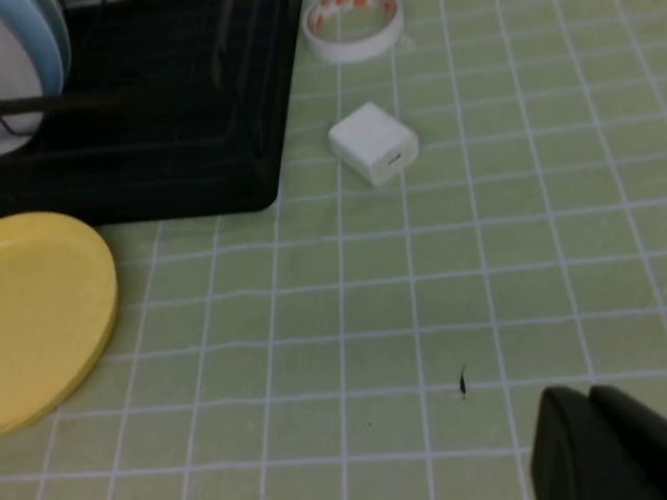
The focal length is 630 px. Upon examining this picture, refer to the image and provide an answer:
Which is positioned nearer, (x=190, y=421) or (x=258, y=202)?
(x=190, y=421)

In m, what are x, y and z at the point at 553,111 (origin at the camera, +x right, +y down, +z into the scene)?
(0.170, -0.116, 0.487)

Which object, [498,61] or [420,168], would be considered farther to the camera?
[498,61]

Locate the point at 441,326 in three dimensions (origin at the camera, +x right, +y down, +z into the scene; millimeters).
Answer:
(70, 40, 402)

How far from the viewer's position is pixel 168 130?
518 millimetres

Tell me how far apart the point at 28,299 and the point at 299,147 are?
9.26 inches

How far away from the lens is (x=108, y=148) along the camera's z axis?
1.645 ft

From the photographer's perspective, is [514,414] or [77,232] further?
[77,232]

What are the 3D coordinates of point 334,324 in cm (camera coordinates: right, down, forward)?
(0.2, 4.0, 41.7)

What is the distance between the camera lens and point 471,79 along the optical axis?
0.524 meters

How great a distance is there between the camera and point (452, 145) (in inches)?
19.13

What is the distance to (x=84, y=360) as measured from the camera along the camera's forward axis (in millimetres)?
419

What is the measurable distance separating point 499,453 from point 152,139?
0.355 meters

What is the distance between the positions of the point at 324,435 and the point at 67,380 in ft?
0.571

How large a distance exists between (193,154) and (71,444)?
221 mm

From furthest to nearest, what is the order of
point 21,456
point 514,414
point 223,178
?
point 223,178 > point 21,456 > point 514,414

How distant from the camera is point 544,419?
112mm

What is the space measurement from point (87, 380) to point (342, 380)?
0.175m

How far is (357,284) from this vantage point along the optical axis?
43.1 centimetres

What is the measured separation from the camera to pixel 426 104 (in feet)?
1.696

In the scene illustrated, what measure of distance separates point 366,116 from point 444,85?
0.288 feet

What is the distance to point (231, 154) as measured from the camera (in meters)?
0.473

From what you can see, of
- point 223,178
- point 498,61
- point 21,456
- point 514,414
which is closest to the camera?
point 514,414
